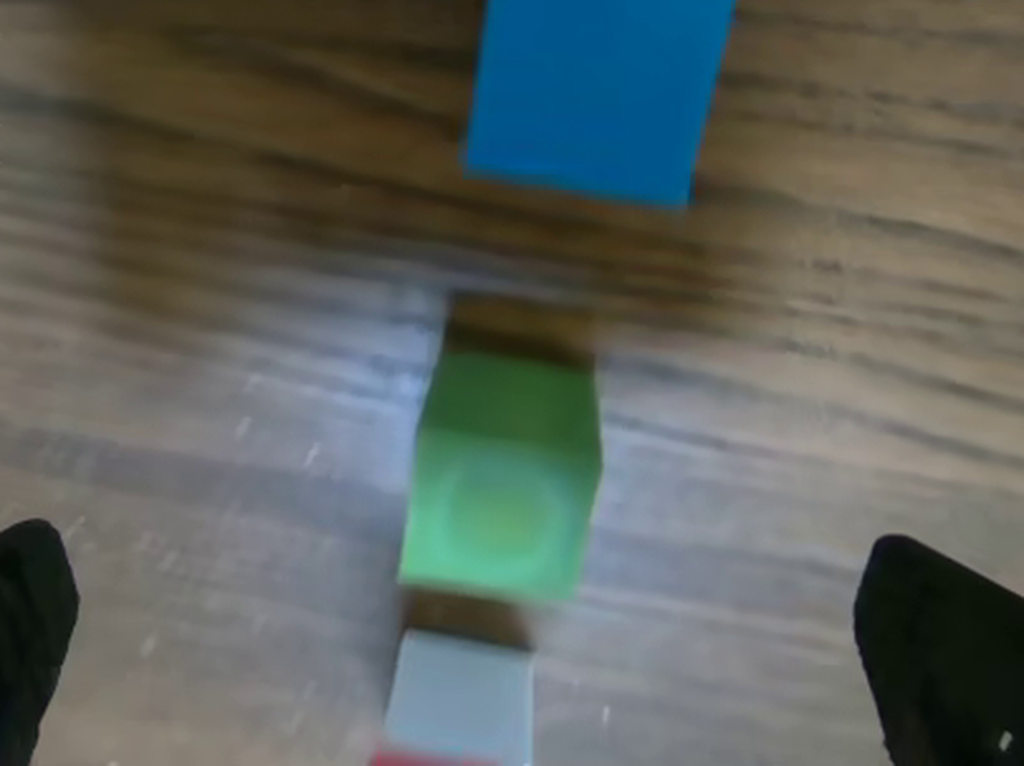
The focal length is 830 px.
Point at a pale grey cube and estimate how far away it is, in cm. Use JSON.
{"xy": [463, 699], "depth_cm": 14.7}
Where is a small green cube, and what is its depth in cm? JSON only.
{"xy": [506, 476], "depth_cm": 11.2}
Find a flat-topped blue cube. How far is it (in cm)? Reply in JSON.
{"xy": [603, 64], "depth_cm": 9.1}
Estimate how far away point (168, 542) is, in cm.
15.7
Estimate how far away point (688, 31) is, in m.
0.089
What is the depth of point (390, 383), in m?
0.139
